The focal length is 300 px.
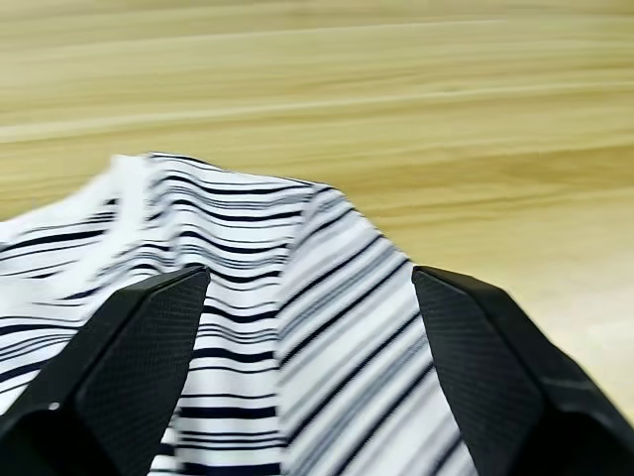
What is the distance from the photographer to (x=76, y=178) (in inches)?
6.98

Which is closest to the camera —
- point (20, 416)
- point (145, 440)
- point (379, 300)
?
point (20, 416)

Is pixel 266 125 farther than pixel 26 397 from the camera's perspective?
Yes

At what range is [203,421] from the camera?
108 mm

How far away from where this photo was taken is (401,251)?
152 millimetres

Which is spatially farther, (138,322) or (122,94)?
(122,94)

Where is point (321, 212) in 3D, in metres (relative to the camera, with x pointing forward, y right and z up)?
(0.164, 0.002, 0.023)

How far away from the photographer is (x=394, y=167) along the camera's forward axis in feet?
0.618

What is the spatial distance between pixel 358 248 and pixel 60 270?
0.143 meters

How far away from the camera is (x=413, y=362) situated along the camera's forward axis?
0.120m

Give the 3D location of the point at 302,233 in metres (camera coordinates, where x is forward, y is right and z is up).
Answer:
(0.156, -0.008, 0.011)

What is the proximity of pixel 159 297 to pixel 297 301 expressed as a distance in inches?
2.80

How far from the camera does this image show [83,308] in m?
0.132

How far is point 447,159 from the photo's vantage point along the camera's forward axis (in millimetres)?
193

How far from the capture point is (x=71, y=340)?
0.058 metres

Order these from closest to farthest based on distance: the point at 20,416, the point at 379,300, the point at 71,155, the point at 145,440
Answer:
the point at 20,416 < the point at 145,440 < the point at 379,300 < the point at 71,155

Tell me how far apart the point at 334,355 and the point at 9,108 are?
0.977 feet

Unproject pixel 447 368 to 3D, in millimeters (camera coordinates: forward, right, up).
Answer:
(79, 34, -30)

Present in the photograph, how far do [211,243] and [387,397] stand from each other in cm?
10.6

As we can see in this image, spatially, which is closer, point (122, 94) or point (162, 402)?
point (162, 402)

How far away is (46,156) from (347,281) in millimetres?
206

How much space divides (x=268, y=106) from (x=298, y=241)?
0.128 metres

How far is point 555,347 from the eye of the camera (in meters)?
0.056
